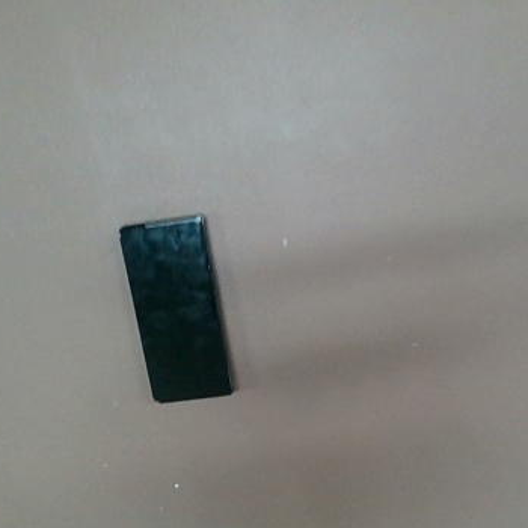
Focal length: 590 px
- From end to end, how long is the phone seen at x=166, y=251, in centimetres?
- I'd put the phone seen at x=166, y=251 at 15.6 cm.
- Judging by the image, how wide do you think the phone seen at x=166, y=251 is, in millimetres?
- Best guess: 72 mm.
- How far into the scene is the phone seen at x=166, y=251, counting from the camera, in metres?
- That's 0.485 m.
